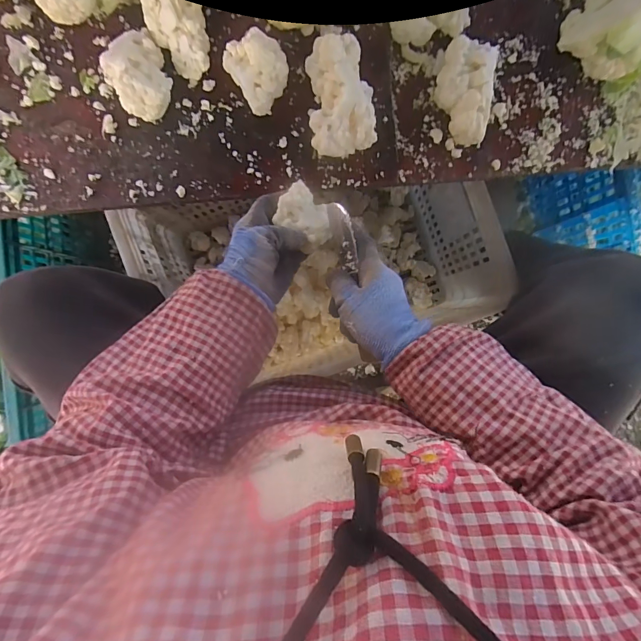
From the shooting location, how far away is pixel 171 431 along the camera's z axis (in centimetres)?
29.1

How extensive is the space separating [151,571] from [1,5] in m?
0.583

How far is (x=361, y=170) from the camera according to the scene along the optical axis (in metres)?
0.430

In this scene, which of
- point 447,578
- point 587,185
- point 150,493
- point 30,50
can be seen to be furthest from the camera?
point 587,185

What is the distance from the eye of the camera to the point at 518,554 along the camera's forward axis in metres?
0.140

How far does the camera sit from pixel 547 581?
0.448 feet

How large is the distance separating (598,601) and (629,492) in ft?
0.545

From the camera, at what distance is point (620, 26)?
0.351 m

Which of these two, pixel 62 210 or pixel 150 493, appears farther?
pixel 62 210

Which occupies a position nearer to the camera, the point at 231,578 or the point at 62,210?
the point at 231,578

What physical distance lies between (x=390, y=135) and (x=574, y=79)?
21.7 centimetres

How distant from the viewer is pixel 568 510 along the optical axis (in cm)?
26.3

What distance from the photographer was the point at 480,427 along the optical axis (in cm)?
30.4

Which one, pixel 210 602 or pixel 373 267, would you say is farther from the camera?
pixel 373 267

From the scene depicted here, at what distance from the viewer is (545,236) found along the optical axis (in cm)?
73.6

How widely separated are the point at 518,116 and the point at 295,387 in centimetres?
39.2

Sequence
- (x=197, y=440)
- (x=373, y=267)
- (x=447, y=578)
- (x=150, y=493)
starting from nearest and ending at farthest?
(x=447, y=578) < (x=150, y=493) < (x=197, y=440) < (x=373, y=267)

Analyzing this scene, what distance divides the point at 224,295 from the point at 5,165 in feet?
1.049

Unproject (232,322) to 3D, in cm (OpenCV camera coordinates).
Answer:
(-7.7, 0.2, 33.7)

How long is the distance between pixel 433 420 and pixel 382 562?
209 millimetres

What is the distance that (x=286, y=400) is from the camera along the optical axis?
0.372 metres

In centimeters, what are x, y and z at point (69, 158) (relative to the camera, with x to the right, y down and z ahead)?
(-28.1, -18.2, 43.0)

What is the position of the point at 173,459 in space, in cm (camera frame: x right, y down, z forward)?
(-11.3, 10.7, 29.6)
